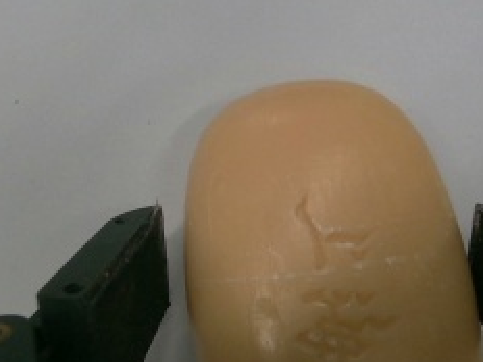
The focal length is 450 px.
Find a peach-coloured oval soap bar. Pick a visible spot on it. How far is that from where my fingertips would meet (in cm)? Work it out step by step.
Where the fingertips would meet: at (309, 238), depth: about 11.4 cm
Peach-coloured oval soap bar: at (334, 306), depth: about 7.3 cm
Forward = object depth - fingertip depth = 7.3 - 11.4 = -4.1 cm
Right of the fingertips: about 0.1 cm
Down from the fingertips: about 0.8 cm
Total distance = sqrt(forward^2 + right^2 + down^2) = sqrt((-4.1)^2 + 0.1^2 + 0.8^2) = 4.2 cm
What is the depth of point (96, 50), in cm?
12.4
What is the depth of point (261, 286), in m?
0.074
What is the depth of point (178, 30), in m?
0.126
